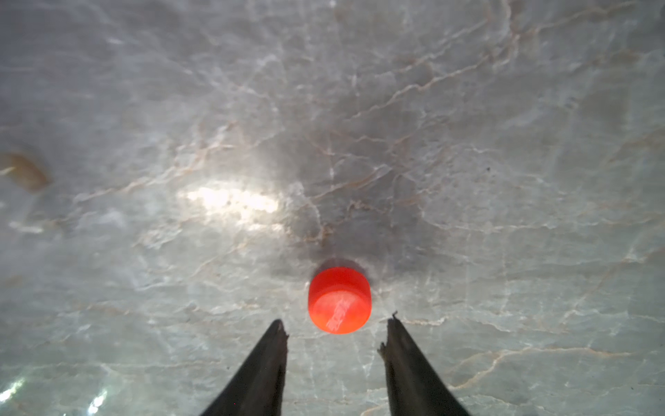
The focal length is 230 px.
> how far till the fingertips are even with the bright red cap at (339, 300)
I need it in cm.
0.9 cm
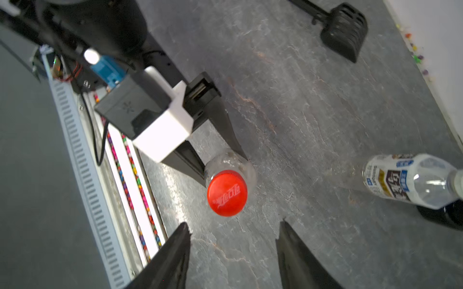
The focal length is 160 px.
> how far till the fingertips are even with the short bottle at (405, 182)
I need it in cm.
10.1 cm
